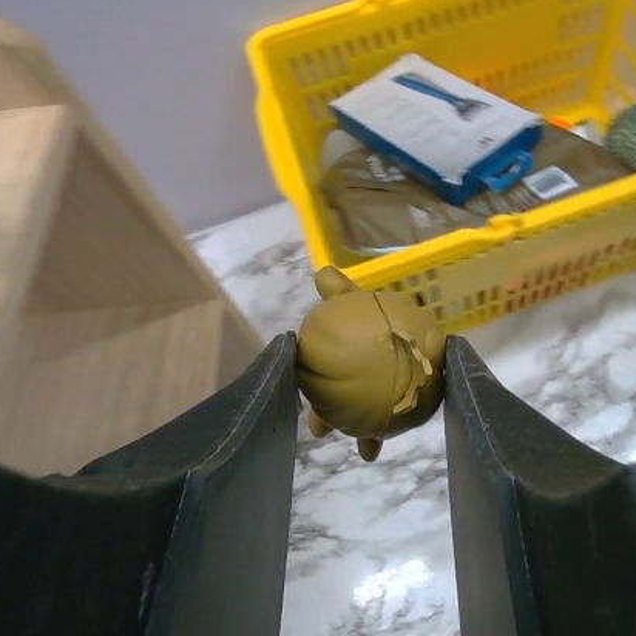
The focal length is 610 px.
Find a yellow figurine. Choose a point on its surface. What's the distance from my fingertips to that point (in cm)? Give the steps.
Where the fingertips would meet: at (374, 349), depth ~ 14.9 cm
Yellow figurine: at (371, 349), depth ~ 13.3 cm
Forward = object depth - fingertip depth = 13.3 - 14.9 = -1.6 cm
Right of the fingertips ~ 0.0 cm
Down from the fingertips ~ -0.2 cm
Total distance = sqrt(forward**2 + right**2 + down**2) = sqrt((-1.6)**2 + 0.0**2 + (-0.2)**2) = 1.6 cm
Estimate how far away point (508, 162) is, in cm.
55.1
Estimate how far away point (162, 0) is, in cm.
55.5
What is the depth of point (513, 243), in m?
0.510
